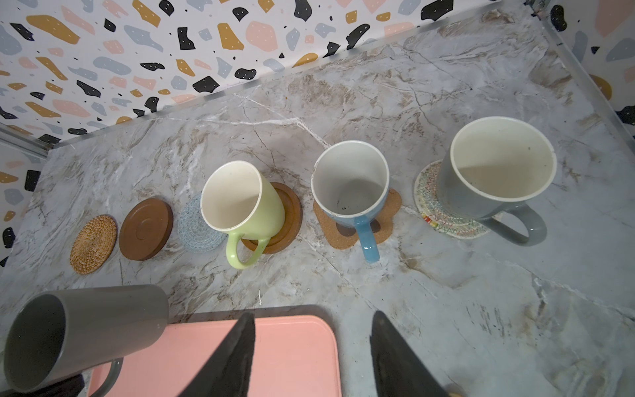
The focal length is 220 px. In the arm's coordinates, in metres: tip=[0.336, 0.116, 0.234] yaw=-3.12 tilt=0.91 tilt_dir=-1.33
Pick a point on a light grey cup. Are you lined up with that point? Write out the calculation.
Light grey cup: pixel (498, 168)
Where the gripper would land, going straight down: (357, 307)
Error right in the picture ≈ 0.174 m
Error up in the picture ≈ 0.133 m
Picture right, in the arm's axes = (cos(yaw), sin(yaw)) = (cos(-3.12), sin(-3.12)) = (-1.000, -0.022)
Picture up, in the arm's axes = (-sin(yaw), cos(yaw)) = (0.022, -1.000)
Move = error right × picture right + error up × picture up = 0.174 × (-1.000, -0.022) + 0.133 × (0.022, -1.000) = (-0.171, -0.137) m
New position = tip + move = (0.336, 0.116) + (-0.171, -0.137) = (0.165, -0.021) m
Distance to move = √((-0.171)² + (-0.137)²) = 0.219 m
Lined up (within 0.02 m)? 0.219 ≥ 0.02, so no
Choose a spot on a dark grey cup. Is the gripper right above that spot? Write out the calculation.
Dark grey cup: pixel (86, 330)
Where the gripper would land, going straight down: (357, 307)
Error right in the picture ≈ -0.246 m
Error up in the picture ≈ -0.014 m
Picture right, in the arm's axes = (cos(yaw), sin(yaw)) = (cos(-3.12), sin(-3.12)) = (-1.000, -0.022)
Picture up, in the arm's axes = (-sin(yaw), cos(yaw)) = (0.022, -1.000)
Move = error right × picture right + error up × picture up = -0.246 × (-1.000, -0.022) + (-0.014) × (0.022, -1.000) = (0.246, 0.019) m
New position = tip + move = (0.336, 0.116) + (0.246, 0.019) = (0.582, 0.135) m
Distance to move = √(0.246² + 0.019²) = 0.247 m
Lined up (within 0.02 m)? 0.247 ≥ 0.02, so no
